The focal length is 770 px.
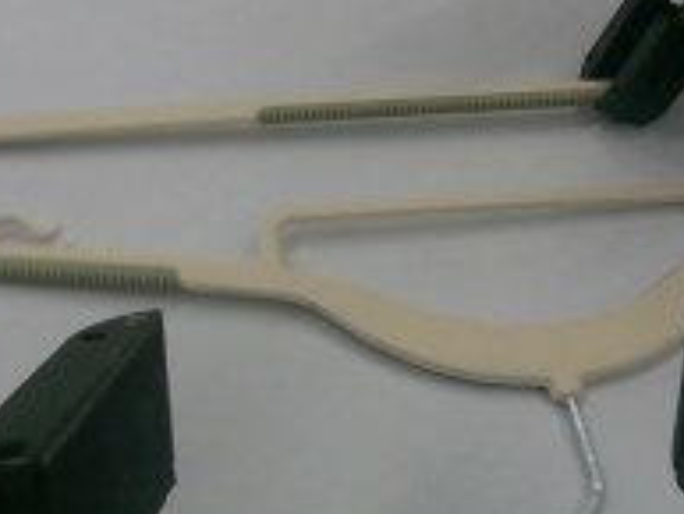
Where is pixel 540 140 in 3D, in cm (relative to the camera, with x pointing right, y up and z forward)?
(7.4, 4.3, 28.6)

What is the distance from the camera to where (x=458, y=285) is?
0.232 m

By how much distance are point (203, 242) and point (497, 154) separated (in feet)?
0.362

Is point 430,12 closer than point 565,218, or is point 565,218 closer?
point 565,218

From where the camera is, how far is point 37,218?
248mm

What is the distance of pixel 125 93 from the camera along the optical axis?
0.296 meters

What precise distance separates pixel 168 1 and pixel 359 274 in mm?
180

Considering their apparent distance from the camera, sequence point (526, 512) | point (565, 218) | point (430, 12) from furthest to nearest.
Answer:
point (430, 12) → point (565, 218) → point (526, 512)

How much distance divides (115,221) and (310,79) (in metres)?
0.102

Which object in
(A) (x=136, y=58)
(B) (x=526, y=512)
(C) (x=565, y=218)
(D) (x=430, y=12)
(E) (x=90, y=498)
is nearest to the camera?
(E) (x=90, y=498)

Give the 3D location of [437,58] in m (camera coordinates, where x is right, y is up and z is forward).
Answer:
(0.040, 0.081, 0.321)

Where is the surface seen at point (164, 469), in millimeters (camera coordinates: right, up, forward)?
(-22, -27, 96)

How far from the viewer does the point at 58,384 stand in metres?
0.080

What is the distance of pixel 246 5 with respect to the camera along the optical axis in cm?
34.5

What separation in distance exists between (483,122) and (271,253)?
104mm

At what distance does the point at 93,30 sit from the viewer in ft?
1.073

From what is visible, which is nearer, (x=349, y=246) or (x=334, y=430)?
(x=334, y=430)

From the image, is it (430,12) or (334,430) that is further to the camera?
(430,12)

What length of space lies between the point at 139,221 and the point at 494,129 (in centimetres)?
13.3

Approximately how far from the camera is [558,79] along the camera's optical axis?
0.315 m

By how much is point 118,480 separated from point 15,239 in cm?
17.9

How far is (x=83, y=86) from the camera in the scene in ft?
0.980

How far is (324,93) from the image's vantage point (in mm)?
298
